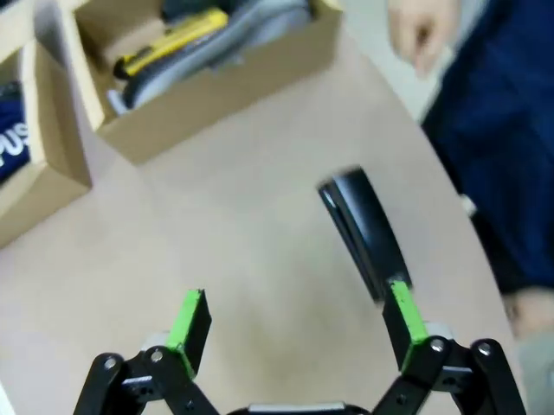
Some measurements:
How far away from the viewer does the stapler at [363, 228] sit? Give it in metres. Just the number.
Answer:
0.247
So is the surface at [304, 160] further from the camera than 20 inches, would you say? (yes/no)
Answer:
no
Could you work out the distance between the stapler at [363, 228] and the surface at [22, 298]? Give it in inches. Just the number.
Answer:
14.8
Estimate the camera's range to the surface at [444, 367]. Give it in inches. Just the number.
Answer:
3.2
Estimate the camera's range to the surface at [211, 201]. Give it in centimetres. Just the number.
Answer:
29.3
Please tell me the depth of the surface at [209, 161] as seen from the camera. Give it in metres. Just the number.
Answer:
0.301
